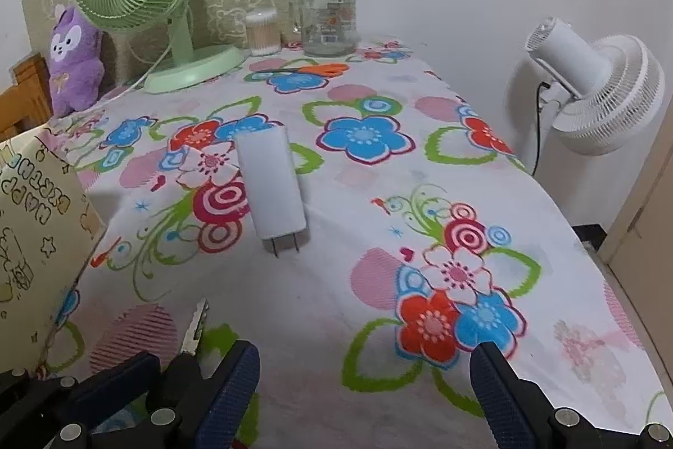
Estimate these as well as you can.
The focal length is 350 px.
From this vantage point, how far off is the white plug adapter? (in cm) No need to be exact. 17
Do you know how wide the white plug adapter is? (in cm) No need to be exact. 3
